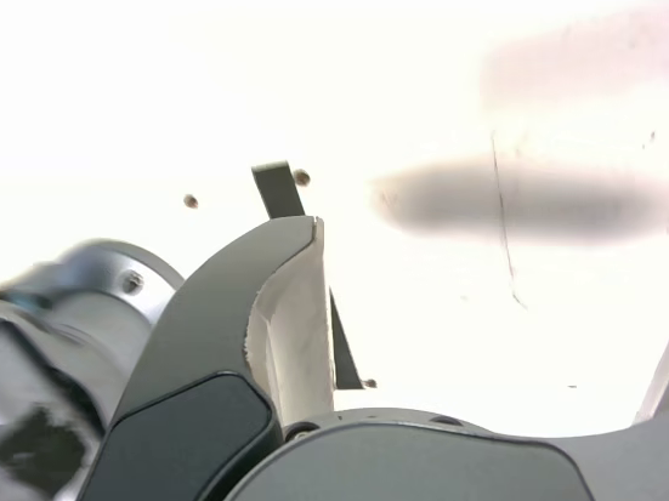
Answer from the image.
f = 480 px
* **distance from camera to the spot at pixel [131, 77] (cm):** 22.1
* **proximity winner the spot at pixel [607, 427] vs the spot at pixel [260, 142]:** spot at pixel [260, 142]
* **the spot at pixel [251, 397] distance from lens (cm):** 6.9
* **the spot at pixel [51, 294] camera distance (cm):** 26.5
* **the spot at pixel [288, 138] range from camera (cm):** 22.0
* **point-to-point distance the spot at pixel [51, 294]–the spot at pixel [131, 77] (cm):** 13.4
